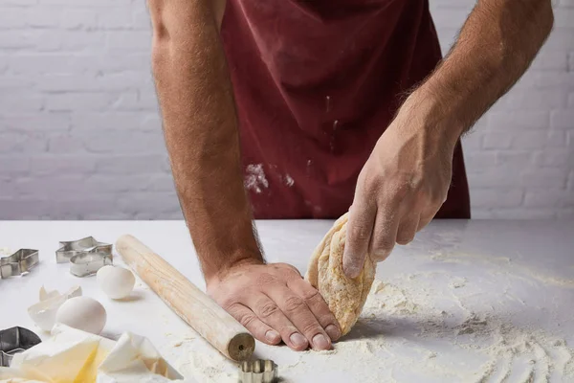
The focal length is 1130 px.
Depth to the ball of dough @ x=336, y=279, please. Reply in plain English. The camera is separated from the ball of dough @ x=336, y=279 by 1.3 meters.
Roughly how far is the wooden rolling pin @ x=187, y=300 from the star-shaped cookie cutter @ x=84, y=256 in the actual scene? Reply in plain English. The Euclidean distance from the wooden rolling pin @ x=187, y=300 to the star-shaped cookie cutter @ x=84, y=256 measures 0.3 meters.
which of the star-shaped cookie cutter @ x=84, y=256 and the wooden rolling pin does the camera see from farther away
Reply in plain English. Between the star-shaped cookie cutter @ x=84, y=256 and the wooden rolling pin, the object deeper in the scene is the star-shaped cookie cutter.
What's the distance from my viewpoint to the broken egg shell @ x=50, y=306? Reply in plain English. The distance from the camera to the broken egg shell @ x=50, y=306 is 1.3 meters.
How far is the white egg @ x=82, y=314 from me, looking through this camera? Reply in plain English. Seen from the camera, the white egg @ x=82, y=314 lies at a depth of 1.3 meters.
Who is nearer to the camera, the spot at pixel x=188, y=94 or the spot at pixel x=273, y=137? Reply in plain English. Between the spot at pixel x=188, y=94 and the spot at pixel x=273, y=137, the one more in the foreground is the spot at pixel x=188, y=94.
